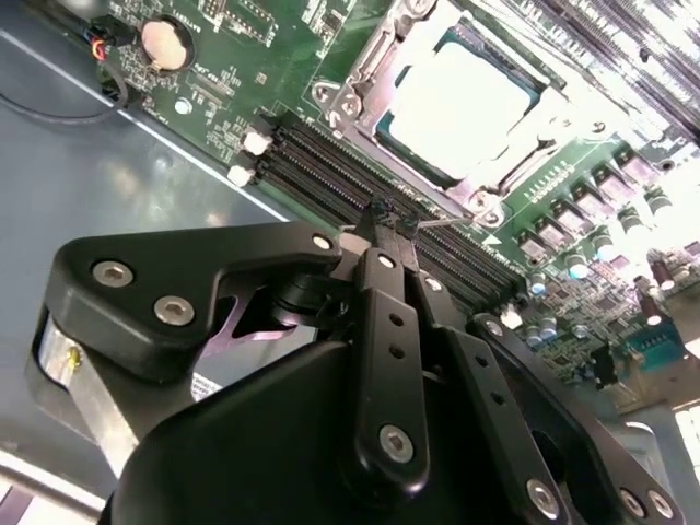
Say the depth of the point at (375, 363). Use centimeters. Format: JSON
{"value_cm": 7.6}

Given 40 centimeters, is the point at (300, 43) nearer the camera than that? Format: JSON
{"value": true}

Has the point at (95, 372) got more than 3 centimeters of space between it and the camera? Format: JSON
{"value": true}

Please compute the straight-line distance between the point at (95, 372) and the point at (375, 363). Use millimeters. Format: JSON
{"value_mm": 45}

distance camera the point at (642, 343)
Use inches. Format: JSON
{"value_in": 8.6}

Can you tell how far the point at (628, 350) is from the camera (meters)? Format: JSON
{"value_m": 0.226}

